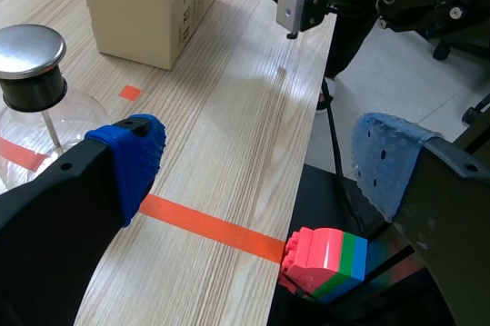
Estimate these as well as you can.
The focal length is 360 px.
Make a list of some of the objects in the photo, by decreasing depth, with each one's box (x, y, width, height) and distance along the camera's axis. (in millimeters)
1. red toy: [279, 227, 65, 65]; 268 mm
2. colorful toy block: [279, 228, 88, 75]; 258 mm

